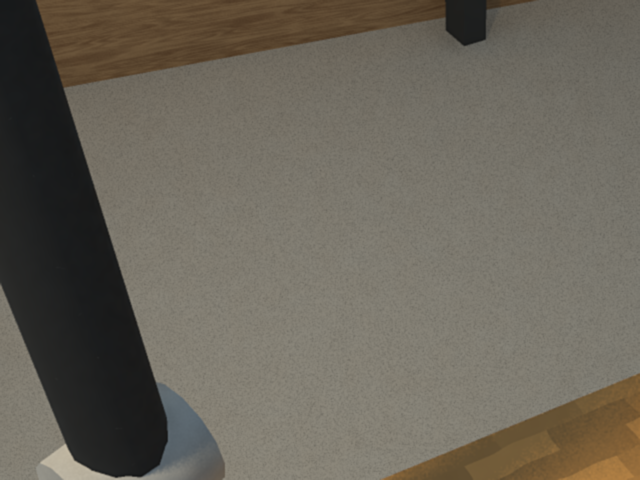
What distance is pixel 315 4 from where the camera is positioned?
2.89m

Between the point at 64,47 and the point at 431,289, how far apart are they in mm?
1298

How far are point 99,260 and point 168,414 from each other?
110mm

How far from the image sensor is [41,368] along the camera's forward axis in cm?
43.7

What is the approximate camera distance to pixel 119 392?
446 millimetres

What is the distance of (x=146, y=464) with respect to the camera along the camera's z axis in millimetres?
475

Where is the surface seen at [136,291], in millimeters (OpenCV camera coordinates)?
(-388, 109, 2207)

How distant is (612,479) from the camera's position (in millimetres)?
685

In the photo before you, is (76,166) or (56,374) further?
(56,374)

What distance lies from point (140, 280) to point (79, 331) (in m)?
1.84

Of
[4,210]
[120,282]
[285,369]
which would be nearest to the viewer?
[4,210]

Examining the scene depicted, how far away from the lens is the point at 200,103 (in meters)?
2.76

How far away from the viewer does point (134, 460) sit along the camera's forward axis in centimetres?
46.9

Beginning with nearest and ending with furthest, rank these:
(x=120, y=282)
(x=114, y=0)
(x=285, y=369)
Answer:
(x=120, y=282) → (x=285, y=369) → (x=114, y=0)

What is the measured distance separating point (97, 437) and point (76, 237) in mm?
104

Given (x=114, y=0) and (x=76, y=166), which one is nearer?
(x=76, y=166)

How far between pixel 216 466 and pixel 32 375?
163.3cm

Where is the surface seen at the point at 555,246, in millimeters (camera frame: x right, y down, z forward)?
(497, 14, 2203)

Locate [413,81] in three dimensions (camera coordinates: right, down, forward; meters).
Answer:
(0.247, -0.418, 2.755)

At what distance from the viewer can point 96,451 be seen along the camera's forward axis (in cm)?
46.2

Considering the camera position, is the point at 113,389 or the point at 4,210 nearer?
the point at 4,210

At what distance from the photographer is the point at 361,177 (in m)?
2.45
